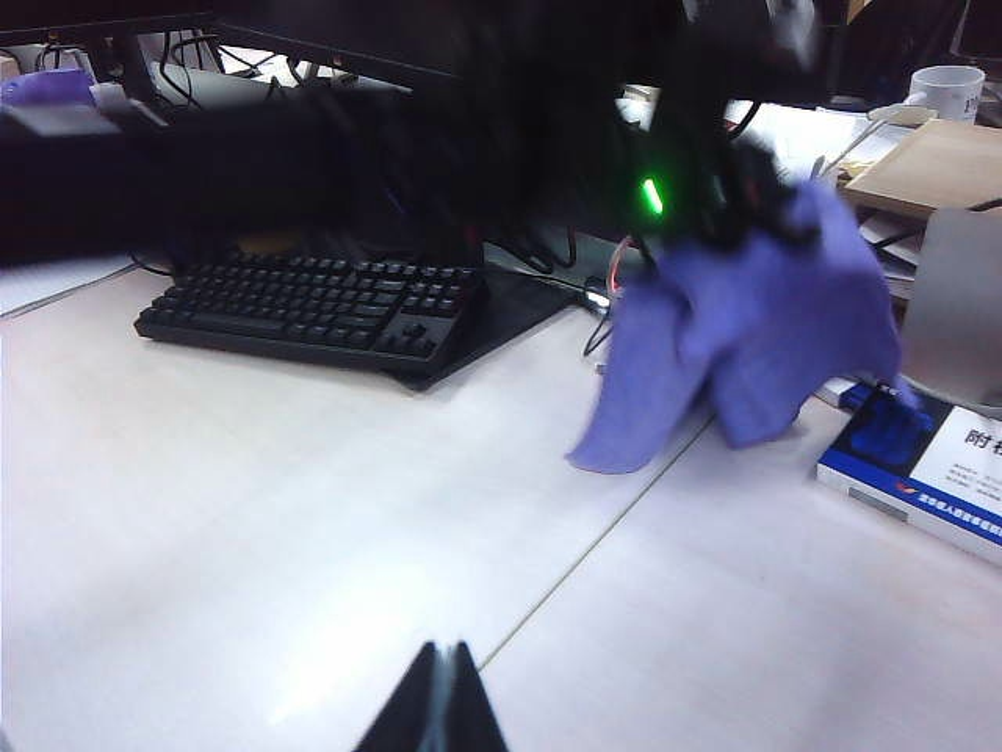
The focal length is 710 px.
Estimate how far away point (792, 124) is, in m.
0.782
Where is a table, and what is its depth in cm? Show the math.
Location: (237, 519)
Edges: (11, 513), (868, 513)
Apparent size = 868 - 11 = 857 px
Actual size ≈ 65.4 cm
Distance = focal length × actual size / apparent size = 710 × 65.4 / 857 = 54.2 cm
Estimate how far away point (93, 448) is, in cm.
63.5
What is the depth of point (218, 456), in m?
0.610
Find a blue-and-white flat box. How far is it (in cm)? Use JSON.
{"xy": [924, 472], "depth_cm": 48.0}
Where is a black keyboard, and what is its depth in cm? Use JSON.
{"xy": [315, 306], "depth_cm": 71.4}
